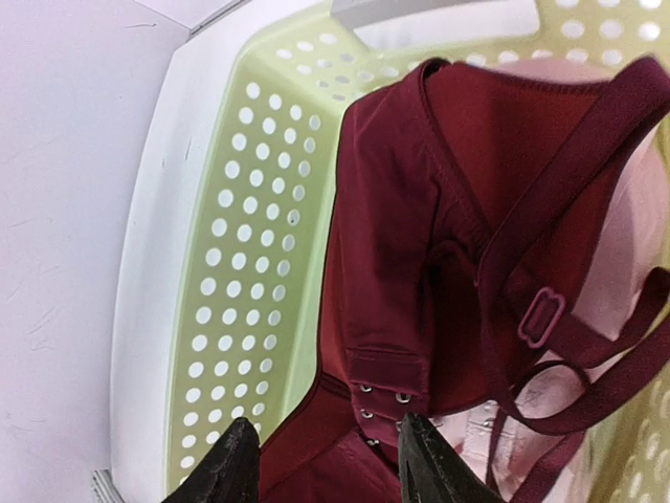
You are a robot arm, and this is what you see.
Comparing the bra at pixel <440, 262> with the basket at pixel <241, 241>, the object farther away from the gripper's fingertips is the basket.
The bra at pixel <440, 262> sits, compared with the small smooth slider at pixel <542, 314>, to the left in the photo.
toward the small smooth slider at pixel <542, 314>, the camera-relative depth direction for the basket at pixel <241, 241>: closer
